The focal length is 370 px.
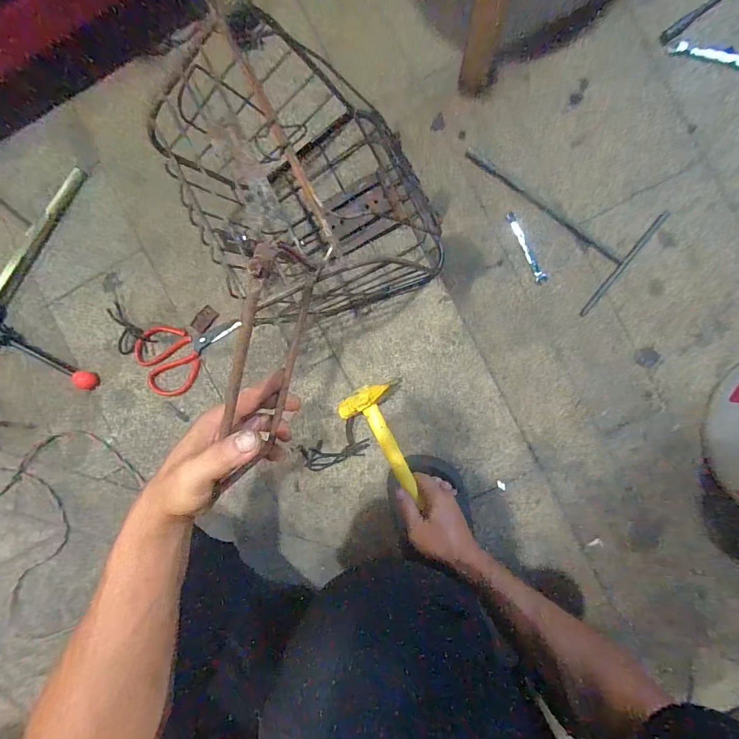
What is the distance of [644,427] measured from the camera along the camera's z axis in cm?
53.7

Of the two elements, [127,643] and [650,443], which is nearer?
[127,643]

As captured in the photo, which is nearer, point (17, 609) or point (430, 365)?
point (430, 365)

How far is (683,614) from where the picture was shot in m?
0.548

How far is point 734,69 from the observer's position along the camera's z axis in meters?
0.501

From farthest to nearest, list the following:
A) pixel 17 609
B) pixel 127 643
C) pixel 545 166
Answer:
pixel 17 609
pixel 545 166
pixel 127 643

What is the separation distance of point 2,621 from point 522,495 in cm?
91.0

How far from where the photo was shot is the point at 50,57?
563 millimetres

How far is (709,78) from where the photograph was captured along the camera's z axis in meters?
0.506

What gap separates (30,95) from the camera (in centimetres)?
57.9

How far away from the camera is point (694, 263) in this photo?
0.517 m

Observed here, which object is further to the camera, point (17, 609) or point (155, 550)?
point (17, 609)

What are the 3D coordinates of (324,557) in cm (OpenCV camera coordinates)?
(-7.1, 29.7, 58.5)

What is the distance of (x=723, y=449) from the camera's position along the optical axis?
1.678 ft

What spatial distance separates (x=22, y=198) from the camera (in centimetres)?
61.3

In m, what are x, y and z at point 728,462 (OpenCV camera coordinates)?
(0.492, 0.128, 0.510)

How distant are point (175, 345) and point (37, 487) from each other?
0.346m

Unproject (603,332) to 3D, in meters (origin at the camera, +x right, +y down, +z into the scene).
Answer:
(0.340, -0.054, 0.541)

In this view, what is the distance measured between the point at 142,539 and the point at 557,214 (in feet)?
2.033

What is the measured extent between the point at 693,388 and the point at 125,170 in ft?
2.967

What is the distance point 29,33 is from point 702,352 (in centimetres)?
107.3

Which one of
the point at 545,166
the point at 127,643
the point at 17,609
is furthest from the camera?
the point at 17,609

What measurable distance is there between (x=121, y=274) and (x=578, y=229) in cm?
70.5
